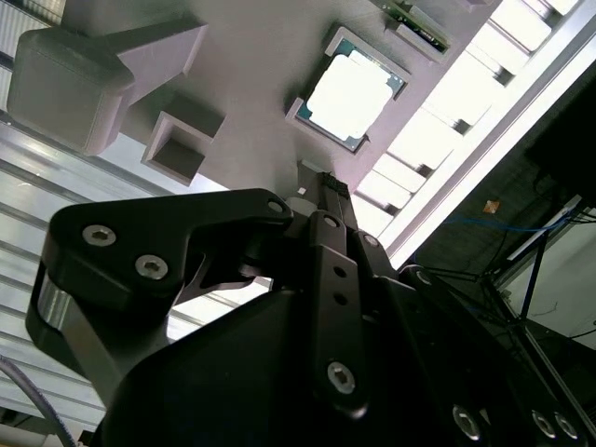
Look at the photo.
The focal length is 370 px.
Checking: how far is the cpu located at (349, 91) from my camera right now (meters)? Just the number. 0.229
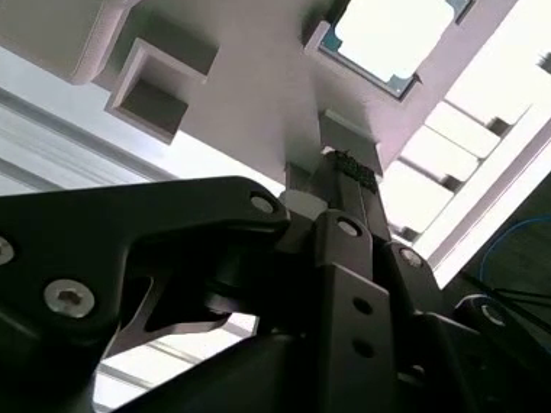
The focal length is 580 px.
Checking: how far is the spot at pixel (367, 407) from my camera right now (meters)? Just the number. 0.075
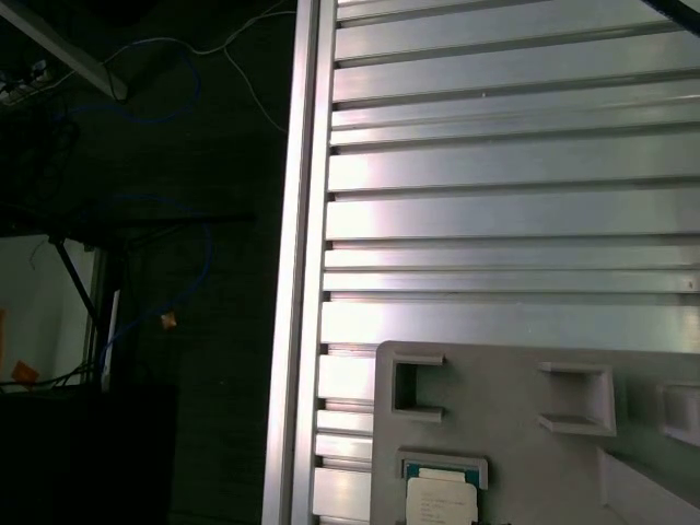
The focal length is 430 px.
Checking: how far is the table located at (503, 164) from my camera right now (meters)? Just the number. 0.313
